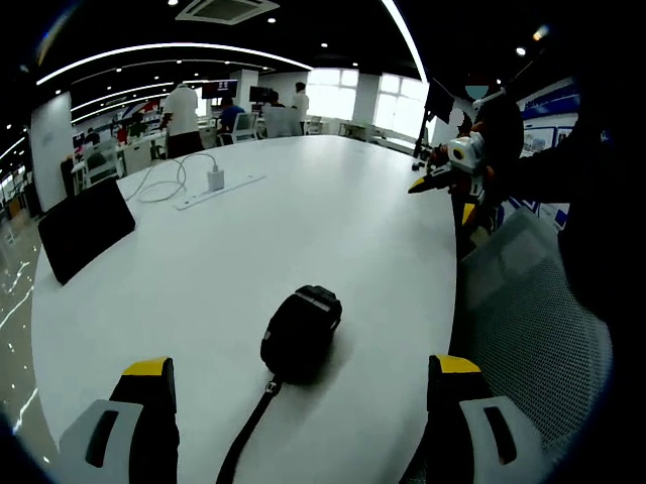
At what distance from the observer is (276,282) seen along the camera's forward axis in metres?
0.297

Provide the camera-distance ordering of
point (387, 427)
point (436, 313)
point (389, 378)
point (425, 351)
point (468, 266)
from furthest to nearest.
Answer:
point (468, 266), point (436, 313), point (425, 351), point (389, 378), point (387, 427)

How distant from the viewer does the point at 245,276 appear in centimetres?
29.9

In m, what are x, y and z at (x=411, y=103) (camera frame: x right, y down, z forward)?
(2.501, -3.768, 3.871)

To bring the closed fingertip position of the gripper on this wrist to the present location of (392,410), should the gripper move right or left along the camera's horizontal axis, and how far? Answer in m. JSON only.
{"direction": "right", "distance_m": 0.082}

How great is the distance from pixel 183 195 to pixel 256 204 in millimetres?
229

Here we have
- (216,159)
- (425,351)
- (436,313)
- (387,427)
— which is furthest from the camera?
(216,159)

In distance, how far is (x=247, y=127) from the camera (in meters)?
2.427

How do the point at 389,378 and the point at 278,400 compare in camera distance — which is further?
the point at 389,378

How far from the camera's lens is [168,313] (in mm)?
228

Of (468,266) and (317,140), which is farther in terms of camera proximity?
(317,140)

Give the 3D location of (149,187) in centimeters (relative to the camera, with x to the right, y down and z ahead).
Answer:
(-53.7, -23.0, 54.6)

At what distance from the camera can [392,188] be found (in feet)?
2.329

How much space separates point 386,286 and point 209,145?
11.334ft

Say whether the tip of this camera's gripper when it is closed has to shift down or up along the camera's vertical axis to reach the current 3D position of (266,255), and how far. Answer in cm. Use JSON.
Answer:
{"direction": "up", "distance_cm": 5.8}

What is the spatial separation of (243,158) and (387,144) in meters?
3.381

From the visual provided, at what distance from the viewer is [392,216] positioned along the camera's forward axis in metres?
0.515

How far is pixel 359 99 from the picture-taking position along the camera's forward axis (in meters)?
4.451

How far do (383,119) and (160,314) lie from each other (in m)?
5.900

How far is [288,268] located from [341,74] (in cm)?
642.7

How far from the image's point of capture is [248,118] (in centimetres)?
235.9

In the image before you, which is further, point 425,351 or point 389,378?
point 425,351

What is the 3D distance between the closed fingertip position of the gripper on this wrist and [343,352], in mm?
125

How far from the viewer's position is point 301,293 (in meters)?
0.175

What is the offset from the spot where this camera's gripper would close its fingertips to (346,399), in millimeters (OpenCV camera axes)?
(33, 88, 64)

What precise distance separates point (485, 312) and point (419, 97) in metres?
5.779

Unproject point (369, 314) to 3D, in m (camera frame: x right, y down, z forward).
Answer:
(0.080, 0.078, 0.271)
